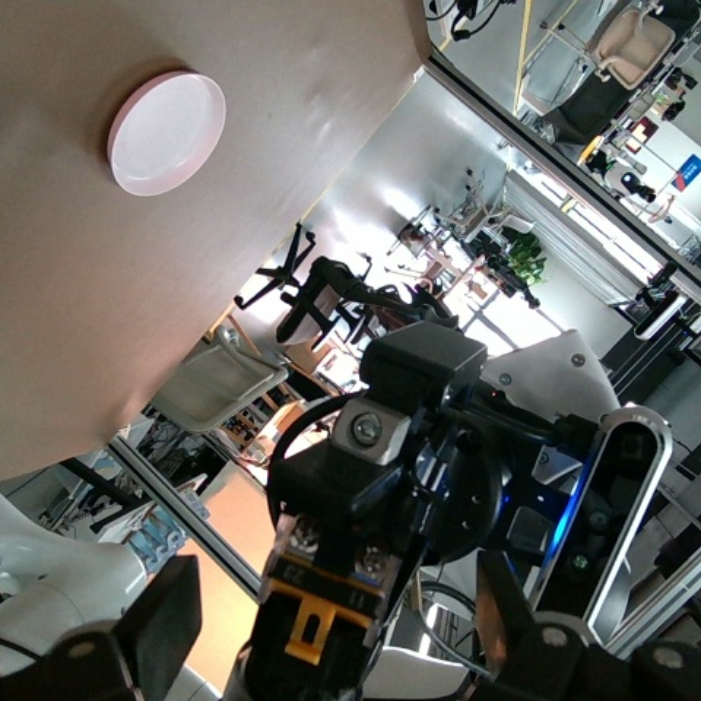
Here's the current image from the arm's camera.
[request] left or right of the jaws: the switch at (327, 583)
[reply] left
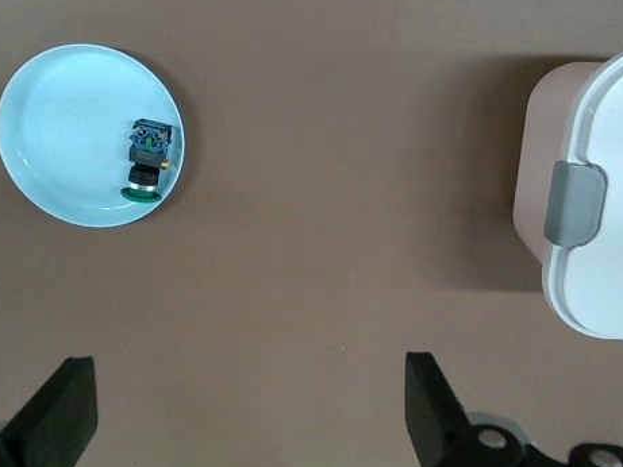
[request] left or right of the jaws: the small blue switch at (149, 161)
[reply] left
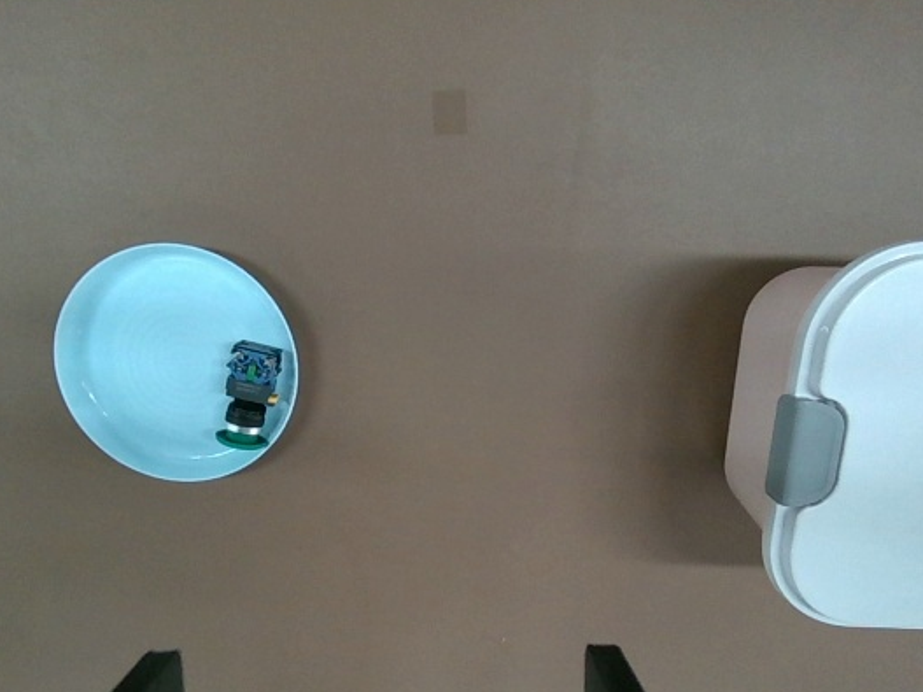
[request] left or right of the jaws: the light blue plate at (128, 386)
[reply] left
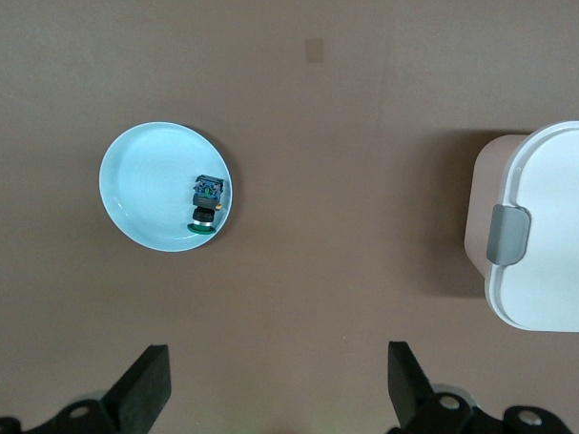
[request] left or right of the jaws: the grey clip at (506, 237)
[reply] right
